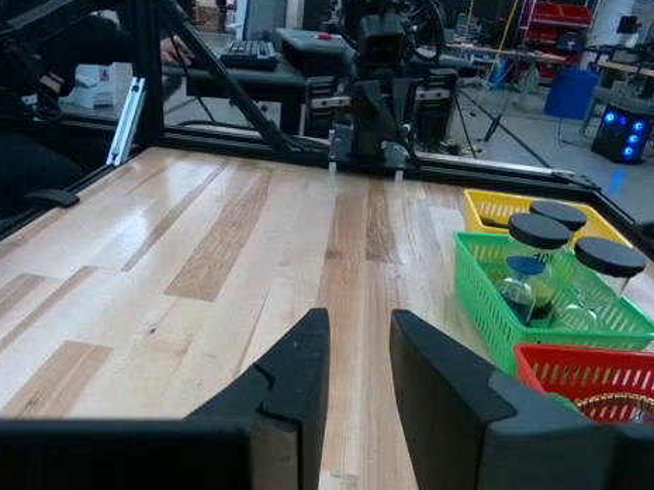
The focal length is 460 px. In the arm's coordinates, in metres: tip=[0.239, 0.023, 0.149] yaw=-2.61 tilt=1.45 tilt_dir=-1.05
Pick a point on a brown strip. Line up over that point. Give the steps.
Brown strip: pixel (45, 397)
Spot straight below the gripper: below the picture
Gap right in the picture ~ -0.166 m
Gap up in the picture ~ 0.126 m
Picture right, in the arm's axes = (cos(yaw), sin(yaw)) = (cos(-2.61), sin(-2.61)) = (-0.862, -0.507)
Picture up, in the arm's axes = (-sin(yaw), cos(yaw)) = (0.507, -0.862)
Move = gap right * picture right + gap up * picture up = -0.166 * (-0.862, -0.507) + 0.126 * (0.507, -0.862) = (0.207, -0.024) m
New position = tip + move = (0.239, 0.023) + (0.207, -0.024) = (0.446, -0.001) m
Length of the move = sqrt(0.207**2 + (-0.024)**2) = 0.208 m
Lined up to begin with (within 0.02 m)? 0.208 >= 0.02, so no
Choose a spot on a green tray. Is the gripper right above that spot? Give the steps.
Green tray: pixel (630, 333)
Spot straight below the gripper: below the picture
Gap right in the picture ~ 0.224 m
Gap up in the picture ~ 0.169 m
Picture right, in the arm's axes = (cos(yaw), sin(yaw)) = (cos(-2.61), sin(-2.61)) = (-0.862, -0.507)
Picture up, in the arm's axes = (-sin(yaw), cos(yaw)) = (0.507, -0.862)
Move = gap right * picture right + gap up * picture up = 0.224 * (-0.862, -0.507) + 0.169 * (0.507, -0.862) = (-0.107, -0.259) m
New position = tip + move = (0.239, 0.023) + (-0.107, -0.259) = (0.132, -0.236) m
Length of the move = sqrt((-0.107)**2 + (-0.259)**2) = 0.280 m
Lined up (within 0.02 m)? 0.280 >= 0.02, so no
